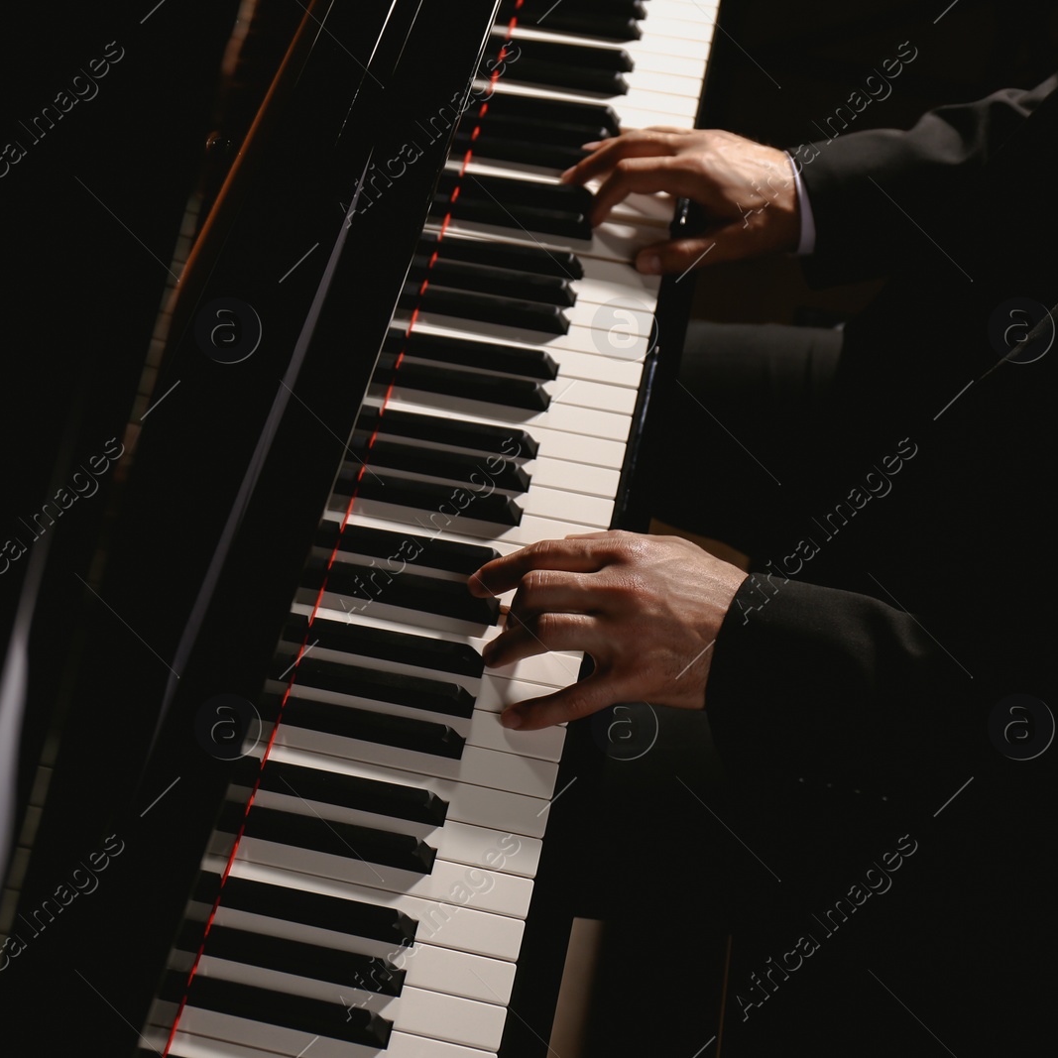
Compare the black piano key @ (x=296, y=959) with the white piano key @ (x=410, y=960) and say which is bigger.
The white piano key

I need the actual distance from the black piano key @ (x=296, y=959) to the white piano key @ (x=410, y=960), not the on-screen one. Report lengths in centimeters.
4.9 centimetres

